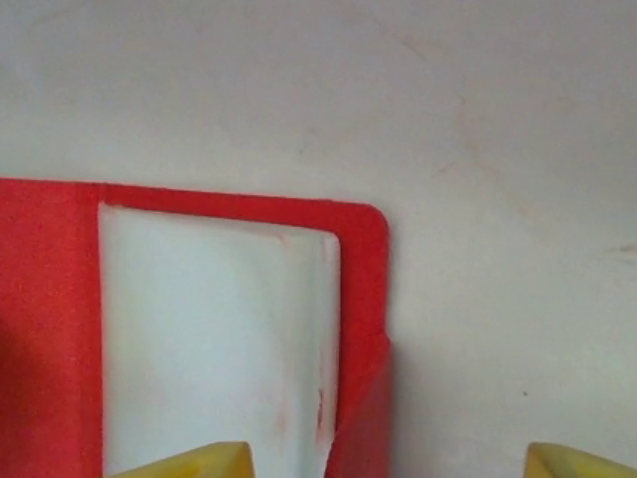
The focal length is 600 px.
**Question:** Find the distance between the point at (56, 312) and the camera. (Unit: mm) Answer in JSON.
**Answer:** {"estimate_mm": 181}

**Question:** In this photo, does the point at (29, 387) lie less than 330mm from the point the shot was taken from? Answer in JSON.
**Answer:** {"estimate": true}

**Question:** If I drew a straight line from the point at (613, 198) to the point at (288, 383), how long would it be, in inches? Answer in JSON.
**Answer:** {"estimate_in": 3.5}

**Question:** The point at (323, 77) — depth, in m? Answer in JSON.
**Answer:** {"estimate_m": 0.140}

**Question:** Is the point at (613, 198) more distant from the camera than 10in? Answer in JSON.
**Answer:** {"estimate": false}

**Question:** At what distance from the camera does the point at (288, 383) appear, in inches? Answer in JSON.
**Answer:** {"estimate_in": 6.0}

